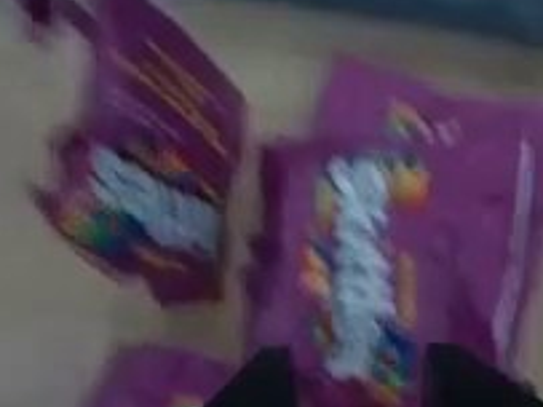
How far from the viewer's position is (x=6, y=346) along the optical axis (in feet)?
0.775

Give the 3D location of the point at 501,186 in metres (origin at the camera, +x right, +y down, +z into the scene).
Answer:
(0.062, -0.005, 0.236)

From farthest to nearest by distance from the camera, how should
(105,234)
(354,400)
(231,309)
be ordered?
(231,309)
(354,400)
(105,234)

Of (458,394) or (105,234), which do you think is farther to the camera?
(105,234)

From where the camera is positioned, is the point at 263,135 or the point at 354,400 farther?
the point at 263,135

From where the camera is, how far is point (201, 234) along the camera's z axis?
204 millimetres

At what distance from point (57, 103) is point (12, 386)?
83mm

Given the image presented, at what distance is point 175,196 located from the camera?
19.5 cm

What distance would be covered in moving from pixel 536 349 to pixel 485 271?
27 millimetres

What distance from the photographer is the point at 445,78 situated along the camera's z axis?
0.256 m

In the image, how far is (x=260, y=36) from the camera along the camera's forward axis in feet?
0.858

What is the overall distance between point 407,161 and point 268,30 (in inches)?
2.50

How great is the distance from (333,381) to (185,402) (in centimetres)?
3.8

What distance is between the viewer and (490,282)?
0.228m

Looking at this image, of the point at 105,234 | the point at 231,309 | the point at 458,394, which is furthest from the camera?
the point at 231,309

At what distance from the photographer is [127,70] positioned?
18.2 centimetres

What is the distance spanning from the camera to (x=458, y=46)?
0.851 ft

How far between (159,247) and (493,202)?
9.6 cm

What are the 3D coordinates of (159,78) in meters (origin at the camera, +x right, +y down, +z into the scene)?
(-0.025, -0.028, 0.195)

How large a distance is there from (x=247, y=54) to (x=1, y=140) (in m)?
0.077

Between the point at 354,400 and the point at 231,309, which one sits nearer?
the point at 354,400

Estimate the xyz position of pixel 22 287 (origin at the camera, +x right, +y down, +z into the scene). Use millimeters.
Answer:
(-70, 24, 241)

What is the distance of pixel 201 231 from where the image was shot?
20.4cm
